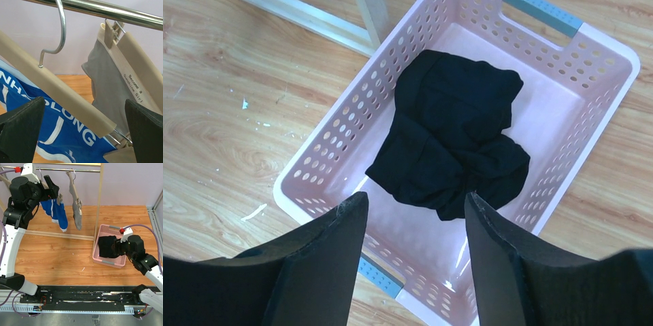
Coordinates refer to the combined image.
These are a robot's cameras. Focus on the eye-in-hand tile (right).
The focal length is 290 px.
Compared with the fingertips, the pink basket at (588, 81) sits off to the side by 17.7 cm to the right.
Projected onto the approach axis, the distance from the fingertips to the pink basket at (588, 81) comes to 18.6 cm.
